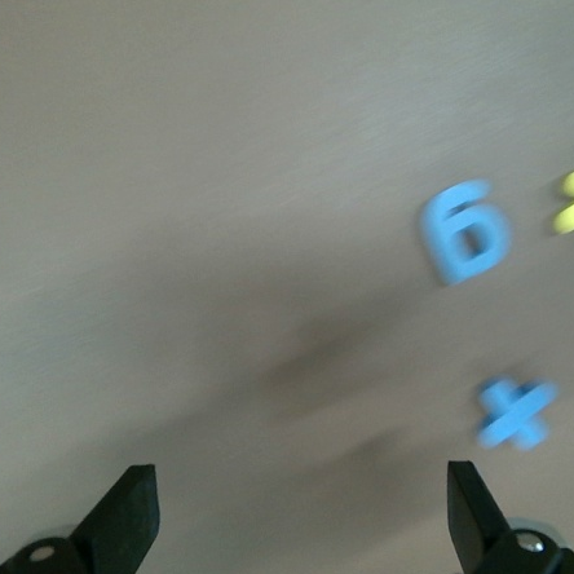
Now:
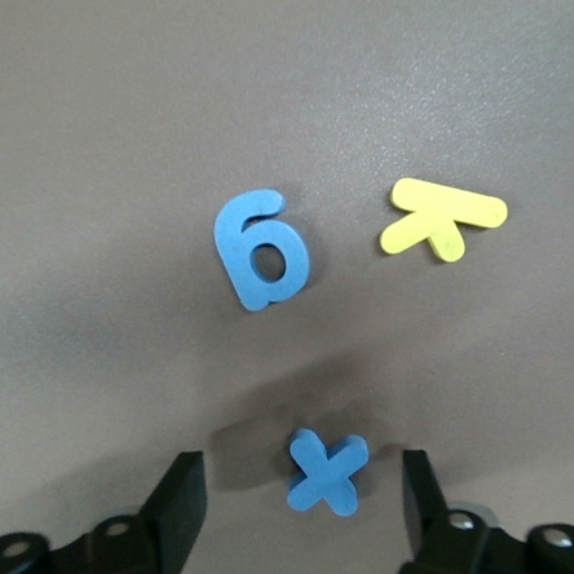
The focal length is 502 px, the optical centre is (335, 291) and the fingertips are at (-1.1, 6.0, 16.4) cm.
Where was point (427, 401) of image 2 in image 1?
out of view
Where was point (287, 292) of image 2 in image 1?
[484, 266]
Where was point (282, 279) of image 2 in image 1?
[481, 255]
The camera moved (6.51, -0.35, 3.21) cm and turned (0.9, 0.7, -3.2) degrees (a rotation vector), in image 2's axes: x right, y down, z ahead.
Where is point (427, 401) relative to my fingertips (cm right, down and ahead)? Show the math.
In image 1: out of view, so can't triangulate
Depth by eye ≈ 15.7 cm
Right of the camera = (x − centre x) × depth / focal length = (427 − 335) × 15.7 / 502 = 2.9 cm
Down from the camera = (y − centre y) × depth / focal length = (401 − 291) × 15.7 / 502 = 3.4 cm
From the fingertips = (right, down, depth) − fingertips = (2.9, 3.4, 15.7) − (-1.1, 6.0, 16.4) = (4.0, -2.6, -0.7) cm
Would closing now pinch that exact spot? no
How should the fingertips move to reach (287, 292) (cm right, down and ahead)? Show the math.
In image 1: (484, 266)
Lens distortion: small
Corrected for the turn = (484, 266) rotated by (-0.9, -0.7, 3.2) degrees = (478, 282)
Disparity in x = 478 − 287 = 191 px
Pixels from centre = 478 − 335 = 143 px
Depth = (focal length × move right − pixels from centre × move ahead) / disparity = (502 × 6.51 − 143 × 3.21) / 191 = (3268.02 − 459.03) / 191 = 2808.99 / 191 = 14.7 cm
Right of the camera = (x − centre x) × depth / focal length = (287 − 335) × 14.7 / 502 = -1.4 cm
Down from the camera = (y − centre y) × depth / focal length = (292 − 291) × 14.7 / 502 = 0.0 cm
From the fingertips = (right, down, depth) − fingertips = (-1.4, 0.0, 14.7) − (-1.1, 6.0, 16.4) = (-0.3, -6.0, -1.7) cm
Would closing now pinch that exact spot? no
